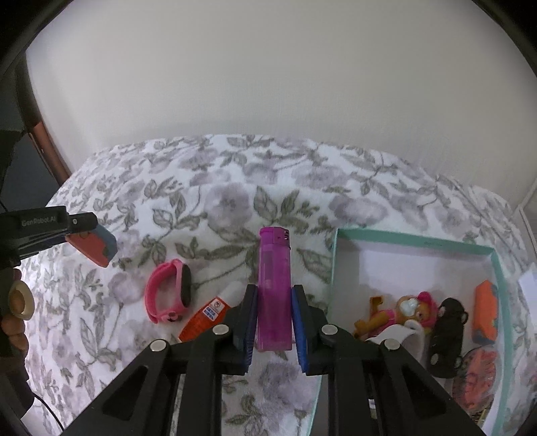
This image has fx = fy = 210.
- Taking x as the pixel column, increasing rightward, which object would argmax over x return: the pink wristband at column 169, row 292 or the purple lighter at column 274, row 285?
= the purple lighter
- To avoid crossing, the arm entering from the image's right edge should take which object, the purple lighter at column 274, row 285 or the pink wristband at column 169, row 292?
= the purple lighter
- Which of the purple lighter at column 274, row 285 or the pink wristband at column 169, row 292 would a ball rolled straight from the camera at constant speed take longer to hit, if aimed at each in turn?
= the pink wristband
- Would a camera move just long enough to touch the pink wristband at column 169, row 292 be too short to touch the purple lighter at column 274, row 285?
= no
